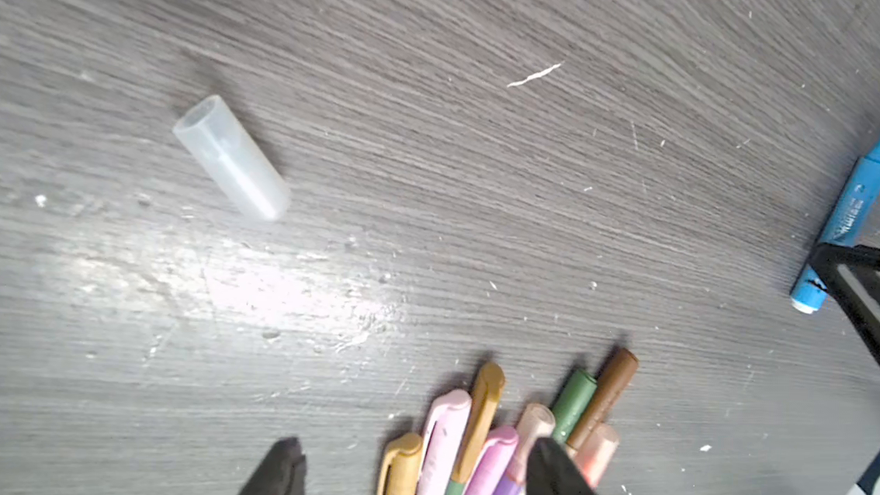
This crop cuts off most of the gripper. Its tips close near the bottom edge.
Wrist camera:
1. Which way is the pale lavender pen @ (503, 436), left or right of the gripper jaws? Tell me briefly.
My answer: right.
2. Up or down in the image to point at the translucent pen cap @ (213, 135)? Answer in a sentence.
Nudge it up.
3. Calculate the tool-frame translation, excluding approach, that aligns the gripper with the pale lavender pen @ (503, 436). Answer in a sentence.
The gripper should go 4.8 centimeters right and 13.2 centimeters down.
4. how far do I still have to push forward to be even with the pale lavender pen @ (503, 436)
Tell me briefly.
Approx. 11.1 centimeters.
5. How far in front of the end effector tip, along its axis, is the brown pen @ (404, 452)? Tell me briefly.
The brown pen @ (404, 452): 8.8 centimeters.
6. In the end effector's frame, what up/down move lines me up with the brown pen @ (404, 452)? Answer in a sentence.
The up/down offset of the brown pen @ (404, 452) from the tool axis, in gripper coordinates, is 11.3 centimeters down.
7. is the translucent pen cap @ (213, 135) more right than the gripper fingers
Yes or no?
no
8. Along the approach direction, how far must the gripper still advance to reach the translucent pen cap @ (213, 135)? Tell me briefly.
Around 7.1 centimeters to go.
